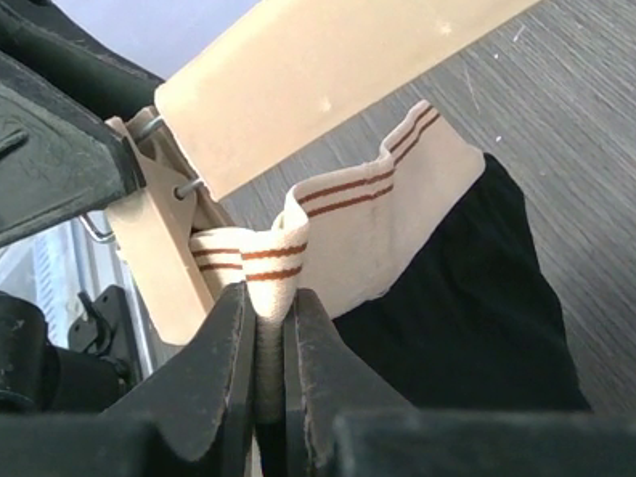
Question: Pick the farther one: the spot at pixel (x=130, y=32) or the spot at pixel (x=297, y=342).
Answer: the spot at pixel (x=130, y=32)

Question: Please determine how far apart the spot at pixel (x=130, y=32) and the spot at pixel (x=424, y=346) are.
Answer: about 22.0 inches

Question: How far is the spot at pixel (x=297, y=342) located from the spot at pixel (x=436, y=89)?
Answer: about 13.8 inches

